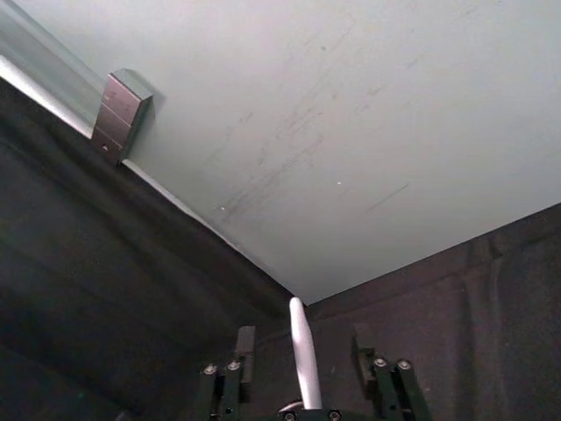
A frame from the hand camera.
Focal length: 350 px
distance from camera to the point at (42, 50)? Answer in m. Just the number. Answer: 0.822
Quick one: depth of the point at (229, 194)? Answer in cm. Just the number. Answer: 90.3
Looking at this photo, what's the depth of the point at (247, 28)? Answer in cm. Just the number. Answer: 61.3
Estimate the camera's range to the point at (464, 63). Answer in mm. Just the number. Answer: 526
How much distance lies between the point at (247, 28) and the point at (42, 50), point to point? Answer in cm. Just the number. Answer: 55.7
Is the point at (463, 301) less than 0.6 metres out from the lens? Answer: yes
